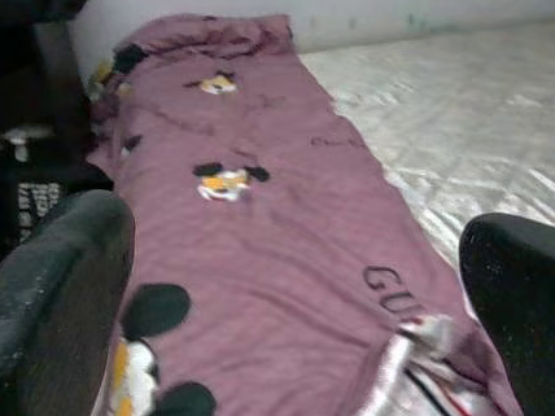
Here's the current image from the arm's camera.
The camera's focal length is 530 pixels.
Question: what depth is the point at [419, 219] at
Answer in a sentence.
Answer: Looking through the camera, the point at [419, 219] is about 804 mm away.

Question: Which of the point at [289, 404] and the mauve blanket at [265, 237] is at the greater distance from the camera? Answer in a sentence.
Answer: Comparing the mauve blanket at [265, 237] and the point at [289, 404], the more distant object is the mauve blanket at [265, 237].

Question: How far off is the point at [134, 83] from whoever took this picture? Answer in a sentence.
Answer: The depth of the point at [134, 83] is 1335 mm.

Question: Which is the closer of the two, the point at [253, 268] or the point at [269, 414]? Answer in a sentence.
Answer: Weighing the point at [253, 268] against the point at [269, 414] for camera distance, the nearer is the point at [269, 414].

Question: Work out how far the point at [550, 206] is from the camera's viewpoint. Answer in a sentence.
Answer: From the viewpoint of this photo, the point at [550, 206] is 807 mm away.

Question: Distance of the point at [524, 294] from the lens? Answer in a sentence.
Answer: In this image, the depth of the point at [524, 294] is roughly 82 mm.

Question: Straight-line distance, the point at [134, 83] to the mauve blanket at [265, 237]? Answer in a sentence.
Answer: Between the point at [134, 83] and the mauve blanket at [265, 237], the distance is 772 mm.

Question: Give the 3D distance separating the point at [289, 404] and the point at [253, 268]. Answer in a sentence.
Answer: The 3D distance between the point at [289, 404] and the point at [253, 268] comes to 217 mm.

